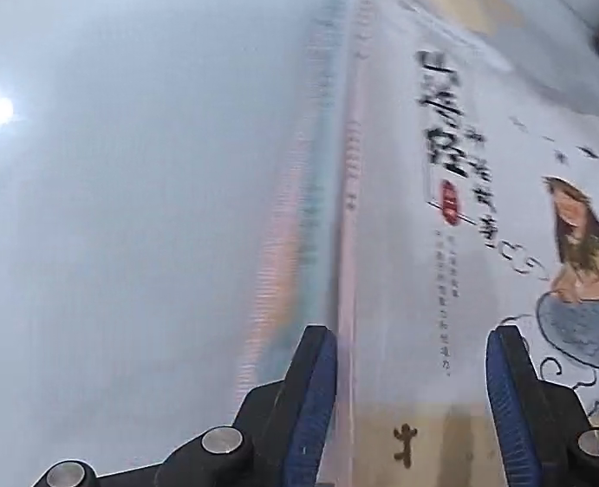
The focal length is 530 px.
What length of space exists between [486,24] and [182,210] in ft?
0.73

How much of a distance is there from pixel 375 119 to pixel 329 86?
4.1cm

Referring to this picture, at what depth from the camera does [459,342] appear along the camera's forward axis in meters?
0.14

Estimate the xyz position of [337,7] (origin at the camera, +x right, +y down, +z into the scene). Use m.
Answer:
(0.014, -0.106, 0.225)

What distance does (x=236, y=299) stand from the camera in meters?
0.16

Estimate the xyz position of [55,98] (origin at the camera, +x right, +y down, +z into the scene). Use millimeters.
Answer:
(-81, -44, 156)

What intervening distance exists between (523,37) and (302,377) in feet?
0.95

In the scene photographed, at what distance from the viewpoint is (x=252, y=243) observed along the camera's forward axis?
0.17 metres

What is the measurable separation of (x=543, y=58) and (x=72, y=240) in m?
0.30

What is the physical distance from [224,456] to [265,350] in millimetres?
80

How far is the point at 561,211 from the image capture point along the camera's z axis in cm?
19.5

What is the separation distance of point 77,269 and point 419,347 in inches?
3.81

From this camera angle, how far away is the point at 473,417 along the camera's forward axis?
12.6cm

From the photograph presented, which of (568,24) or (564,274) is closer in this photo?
(564,274)

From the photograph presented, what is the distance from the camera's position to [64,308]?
5.48 inches

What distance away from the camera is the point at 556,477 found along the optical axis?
6.8cm

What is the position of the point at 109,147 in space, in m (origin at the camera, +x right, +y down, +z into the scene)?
(-0.061, -0.029, 0.160)

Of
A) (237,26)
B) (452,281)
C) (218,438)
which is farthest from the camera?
(237,26)

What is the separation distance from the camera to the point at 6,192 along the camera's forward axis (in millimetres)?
141

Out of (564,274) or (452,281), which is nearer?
(452,281)

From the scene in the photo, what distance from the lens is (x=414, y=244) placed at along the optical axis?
0.485 feet

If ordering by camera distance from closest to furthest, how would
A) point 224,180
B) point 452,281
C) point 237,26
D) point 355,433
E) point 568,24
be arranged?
point 355,433 < point 452,281 < point 224,180 < point 237,26 < point 568,24

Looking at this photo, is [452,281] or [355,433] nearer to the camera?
[355,433]
